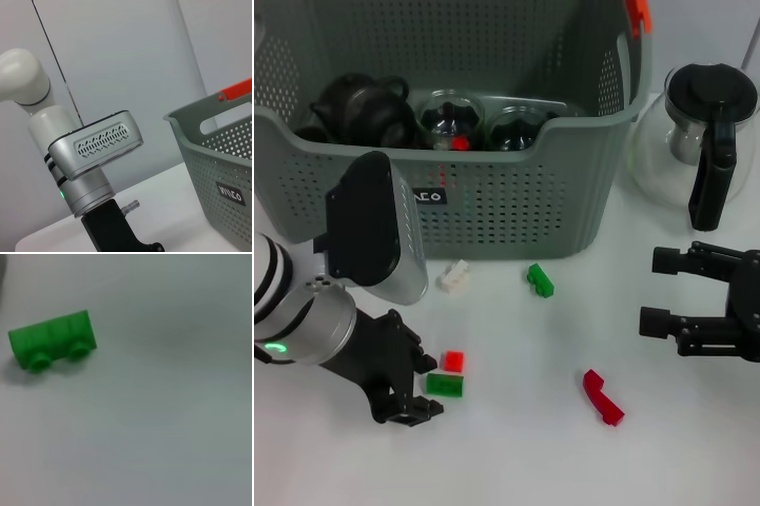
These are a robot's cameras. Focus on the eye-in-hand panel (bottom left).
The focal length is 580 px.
Q1. Judging by the image, how wide do you think the green block near 53,341 is? No need to be exact. Answer in a sentence.
A1. In reality, the green block near 53,341 is 17 mm wide.

Q2. Guess the length of the green block near 53,341. No need to be exact. Answer in a sentence.
A2. The longest side of the green block near 53,341 is approximately 31 mm.

